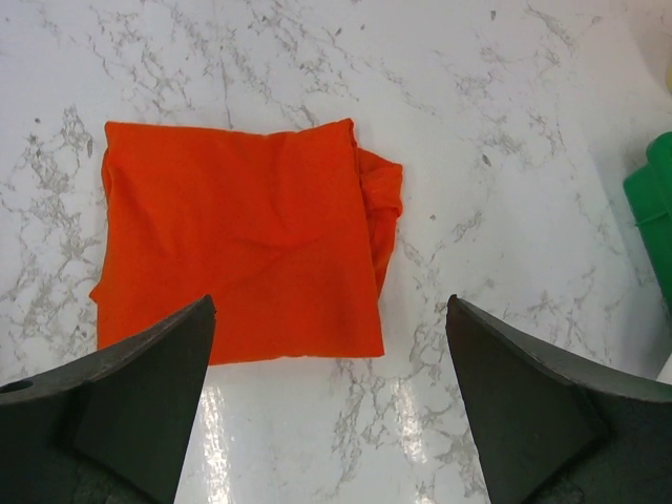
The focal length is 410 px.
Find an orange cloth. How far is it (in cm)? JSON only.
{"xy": [274, 225], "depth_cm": 34.3}
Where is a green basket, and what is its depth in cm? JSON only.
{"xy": [647, 188], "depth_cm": 35.4}
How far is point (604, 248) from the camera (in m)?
0.370
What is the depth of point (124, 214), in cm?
32.3
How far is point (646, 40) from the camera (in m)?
0.433
